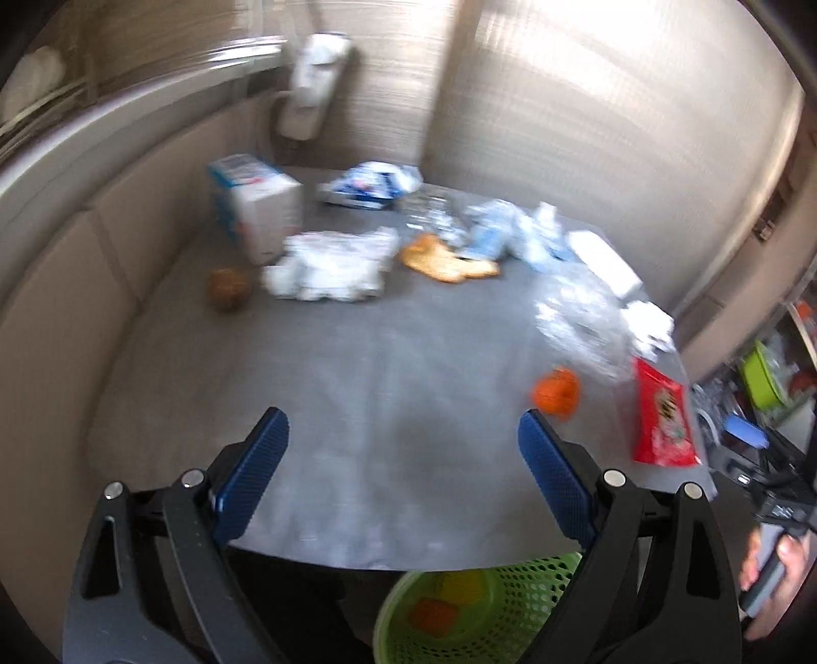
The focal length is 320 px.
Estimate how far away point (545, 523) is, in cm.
15.3
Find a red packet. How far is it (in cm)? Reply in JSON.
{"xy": [664, 419], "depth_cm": 19.4}
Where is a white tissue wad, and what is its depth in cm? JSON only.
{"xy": [332, 266], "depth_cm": 20.2}
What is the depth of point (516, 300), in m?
0.266
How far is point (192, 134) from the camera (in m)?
0.200
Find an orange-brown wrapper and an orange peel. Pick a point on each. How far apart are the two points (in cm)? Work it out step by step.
Orange-brown wrapper: at (450, 258), depth ≈ 27.1 cm
Orange peel: at (557, 391), depth ≈ 18.5 cm
Gap across the image ≈ 11.9 cm
Depth gap = 27.1 - 18.5 = 8.6 cm
Distance = √(gap across the image² + depth gap²) = √(11.9² + 8.6²) = 14.7 cm
